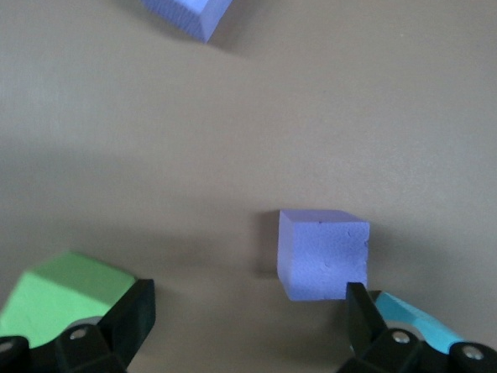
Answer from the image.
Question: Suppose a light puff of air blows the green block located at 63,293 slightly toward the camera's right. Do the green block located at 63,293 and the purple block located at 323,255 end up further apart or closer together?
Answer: closer together

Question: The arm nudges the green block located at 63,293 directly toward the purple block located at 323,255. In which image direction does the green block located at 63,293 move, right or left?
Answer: right

